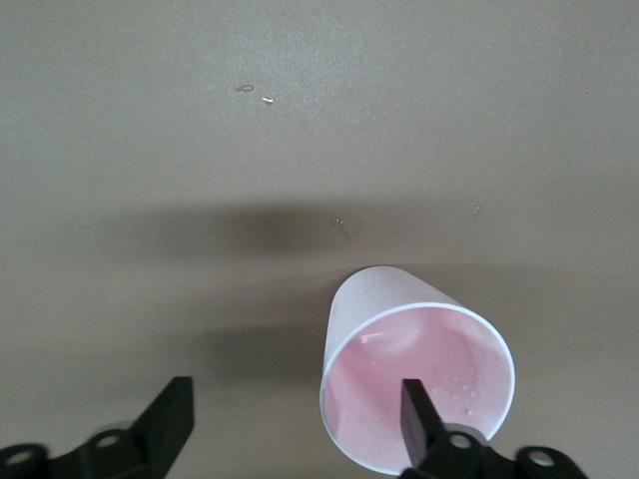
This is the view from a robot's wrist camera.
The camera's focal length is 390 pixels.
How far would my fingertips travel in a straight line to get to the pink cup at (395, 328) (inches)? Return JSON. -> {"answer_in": 3.2}
